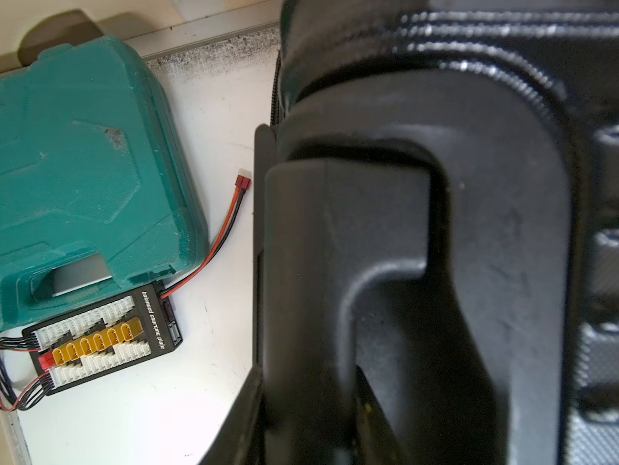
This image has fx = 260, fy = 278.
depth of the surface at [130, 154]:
210 millimeters.
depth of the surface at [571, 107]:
58 millimeters.
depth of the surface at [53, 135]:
208 millimeters.
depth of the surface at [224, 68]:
262 millimeters.
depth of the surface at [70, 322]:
256 millimeters.
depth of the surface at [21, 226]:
212 millimeters.
